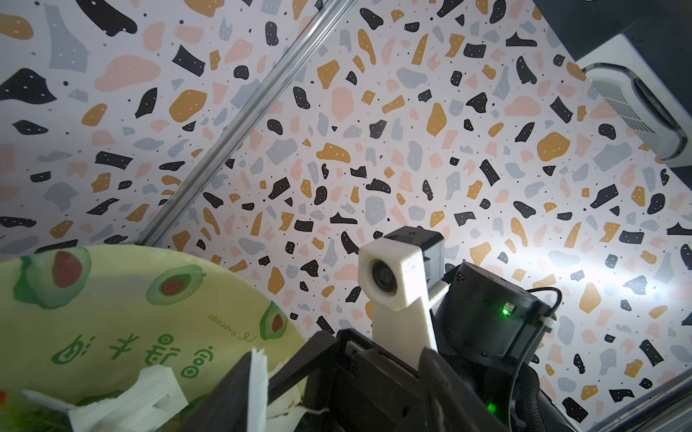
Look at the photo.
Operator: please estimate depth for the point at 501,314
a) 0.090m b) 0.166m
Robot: b)
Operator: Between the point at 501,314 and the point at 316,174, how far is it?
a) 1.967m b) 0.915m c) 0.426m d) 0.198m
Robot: c)
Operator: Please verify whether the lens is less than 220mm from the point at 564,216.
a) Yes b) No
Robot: b)
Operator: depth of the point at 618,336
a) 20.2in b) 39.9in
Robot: a)
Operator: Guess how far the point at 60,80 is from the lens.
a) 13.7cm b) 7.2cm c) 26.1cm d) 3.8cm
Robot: c)
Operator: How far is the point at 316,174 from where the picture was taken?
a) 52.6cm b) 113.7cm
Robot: a)
